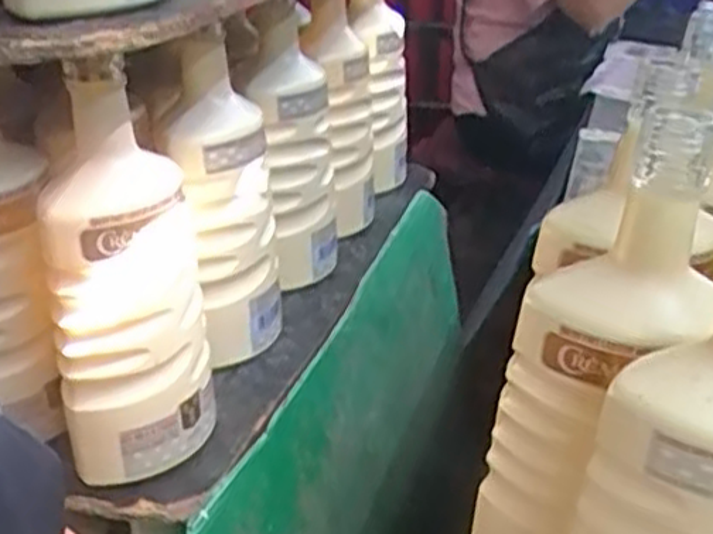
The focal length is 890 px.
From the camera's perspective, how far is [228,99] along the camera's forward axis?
555mm

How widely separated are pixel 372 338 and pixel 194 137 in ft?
0.872

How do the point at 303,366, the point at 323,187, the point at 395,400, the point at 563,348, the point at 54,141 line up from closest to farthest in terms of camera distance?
1. the point at 563,348
2. the point at 54,141
3. the point at 303,366
4. the point at 323,187
5. the point at 395,400

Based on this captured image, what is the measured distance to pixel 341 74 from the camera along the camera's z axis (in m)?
0.703

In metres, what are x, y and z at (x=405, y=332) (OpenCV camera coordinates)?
(0.043, 0.058, 0.792)

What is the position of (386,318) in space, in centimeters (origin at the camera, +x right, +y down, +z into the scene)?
(2.6, 4.4, 75.7)

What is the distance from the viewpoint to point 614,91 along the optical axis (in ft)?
3.420

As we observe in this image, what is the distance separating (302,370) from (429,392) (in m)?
0.268

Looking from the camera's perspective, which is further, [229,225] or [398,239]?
[398,239]

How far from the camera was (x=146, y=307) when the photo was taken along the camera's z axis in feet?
1.570

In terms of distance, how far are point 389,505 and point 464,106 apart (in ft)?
2.743

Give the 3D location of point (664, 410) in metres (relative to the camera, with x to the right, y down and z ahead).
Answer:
(0.110, 0.051, 0.324)

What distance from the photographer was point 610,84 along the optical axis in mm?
1053

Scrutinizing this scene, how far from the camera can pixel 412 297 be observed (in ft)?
2.669

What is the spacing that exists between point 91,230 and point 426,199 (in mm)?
504

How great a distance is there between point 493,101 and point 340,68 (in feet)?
2.297

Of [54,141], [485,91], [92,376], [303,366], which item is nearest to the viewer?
[92,376]

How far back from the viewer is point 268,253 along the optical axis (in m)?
0.611

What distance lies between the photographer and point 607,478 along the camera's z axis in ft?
1.149

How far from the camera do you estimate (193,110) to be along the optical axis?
21.17 inches

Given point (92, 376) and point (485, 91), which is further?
point (485, 91)

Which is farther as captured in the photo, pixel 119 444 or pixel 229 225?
pixel 229 225

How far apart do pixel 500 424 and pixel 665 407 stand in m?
0.115
